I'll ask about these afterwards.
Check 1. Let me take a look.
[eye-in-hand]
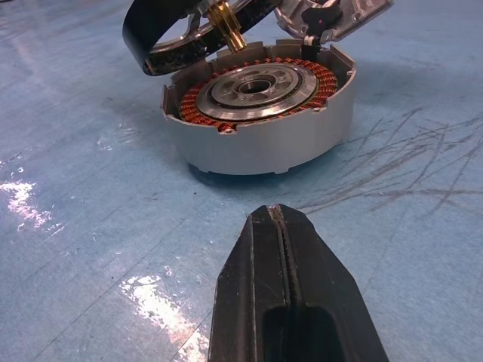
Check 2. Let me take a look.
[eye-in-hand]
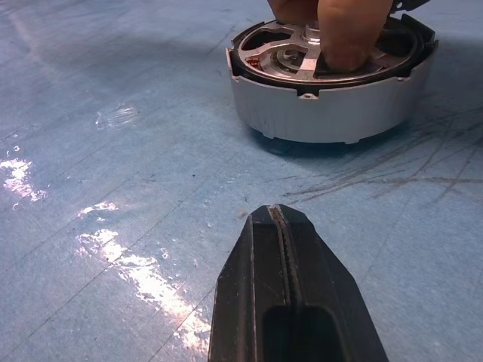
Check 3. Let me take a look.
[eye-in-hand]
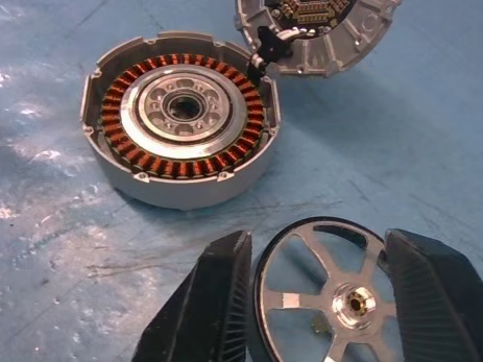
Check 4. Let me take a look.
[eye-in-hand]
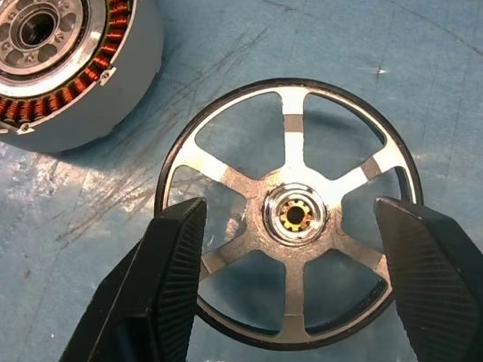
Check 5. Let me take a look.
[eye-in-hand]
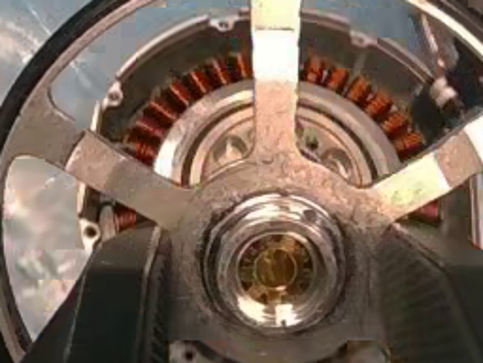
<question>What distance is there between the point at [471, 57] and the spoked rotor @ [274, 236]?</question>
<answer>1.4 in</answer>
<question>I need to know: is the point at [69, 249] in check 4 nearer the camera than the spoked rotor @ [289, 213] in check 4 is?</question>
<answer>No</answer>
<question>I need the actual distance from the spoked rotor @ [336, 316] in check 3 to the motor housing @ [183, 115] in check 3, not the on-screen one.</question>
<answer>5.4 in</answer>
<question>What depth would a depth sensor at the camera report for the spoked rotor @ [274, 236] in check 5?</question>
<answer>3.8 in</answer>
